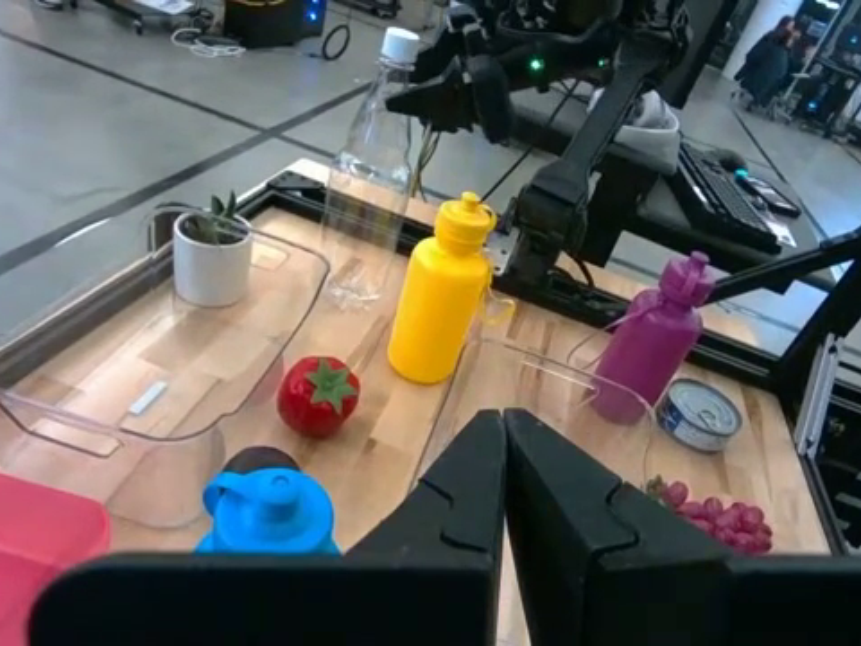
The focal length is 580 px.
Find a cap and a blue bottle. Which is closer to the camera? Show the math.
Cap: at (465, 223), depth ≈ 50.1 cm
Blue bottle: at (269, 503), depth ≈ 22.1 cm
Compare the depths: 22.1 < 50.1
Closer: blue bottle
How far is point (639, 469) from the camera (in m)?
0.546
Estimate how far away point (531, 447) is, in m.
0.087
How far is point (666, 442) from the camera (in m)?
0.623
